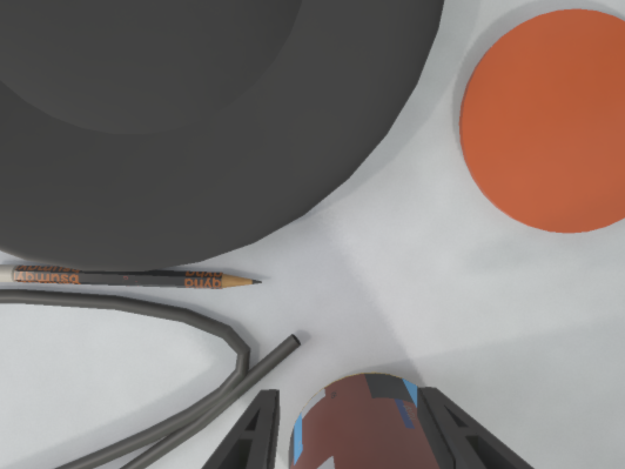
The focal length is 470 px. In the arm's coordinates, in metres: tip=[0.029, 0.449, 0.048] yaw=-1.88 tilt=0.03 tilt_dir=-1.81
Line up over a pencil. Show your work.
Pencil: at (115, 277)
Spot straight below the gripper: (328, 311)
Offset right in the picture ≈ -0.092 m
Offset up in the picture ≈ 0.019 m
Picture right, in the arm's axes = (cos(yaw), sin(yaw)) = (cos(-1.88), sin(-1.88)) = (-0.304, -0.953)
Picture up, in the arm's axes = (-sin(yaw), cos(yaw)) = (0.953, -0.304)
Move = offset right × picture right + offset up × picture up = -0.092 × (-0.304, -0.953) + 0.019 × (0.953, -0.304) = (0.046, 0.082) m
Goal = tip + move = (0.029, 0.449) + (0.046, 0.082) = (0.075, 0.531) m
Length of the move = √(0.046² + 0.082²) = 0.094 m
Lined up before the move (within 0.02 m)? 0.094 ≥ 0.02, so no
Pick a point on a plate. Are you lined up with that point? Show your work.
Plate: at (192, 48)
Spot straight below the gripper: (328, 311)
Offset right in the picture ≈ -0.057 m
Offset up in the picture ≈ 0.116 m
Picture right, in the arm's axes = (cos(yaw), sin(yaw)) = (cos(-1.88), sin(-1.88)) = (-0.304, -0.953)
Picture up, in the arm's axes = (-sin(yaw), cos(yaw)) = (0.953, -0.304)
Move = offset right × picture right + offset up × picture up = -0.057 × (-0.304, -0.953) + 0.116 × (0.953, -0.304) = (0.128, 0.019) m
Goal = tip + move = (0.029, 0.449) + (0.128, 0.019) = (0.157, 0.468) m
Length of the move = √(0.128² + 0.019²) = 0.129 m
Lined up (within 0.02 m)? 0.129 ≥ 0.02, so no
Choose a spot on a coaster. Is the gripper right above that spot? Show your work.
Coaster: at (556, 121)
Spot straight below the gripper: (328, 311)
Offset right in the picture ≈ 0.100 m
Offset up in the picture ≈ 0.083 m
Picture right, in the arm's axes = (cos(yaw), sin(yaw)) = (cos(-1.88), sin(-1.88)) = (-0.304, -0.953)
Picture up, in the arm's axes = (-sin(yaw), cos(yaw)) = (0.953, -0.304)
Move = offset right × picture right + offset up × picture up = 0.100 × (-0.304, -0.953) + 0.083 × (0.953, -0.304) = (0.049, -0.121) m
Goal = tip + move = (0.029, 0.449) + (0.049, -0.121) = (0.078, 0.328) m
Length of the move = √(0.049² + (-0.121)²) = 0.131 m
Lined up (within 0.02 m)? 0.131 ≥ 0.02, so no
